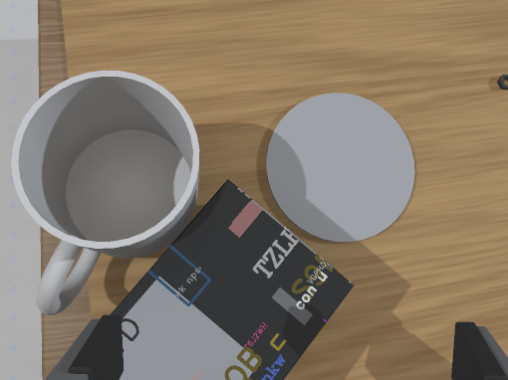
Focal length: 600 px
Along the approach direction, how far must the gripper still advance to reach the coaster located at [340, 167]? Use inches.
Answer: 8.9 inches
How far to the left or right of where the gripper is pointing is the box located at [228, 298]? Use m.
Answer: left: 0.029 metres
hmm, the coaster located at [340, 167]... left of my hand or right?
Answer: right
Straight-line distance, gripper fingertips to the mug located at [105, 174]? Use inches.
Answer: 9.1 inches
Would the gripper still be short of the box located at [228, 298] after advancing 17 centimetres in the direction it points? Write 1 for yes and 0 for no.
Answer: 0
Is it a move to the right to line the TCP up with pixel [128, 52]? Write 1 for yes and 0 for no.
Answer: 0
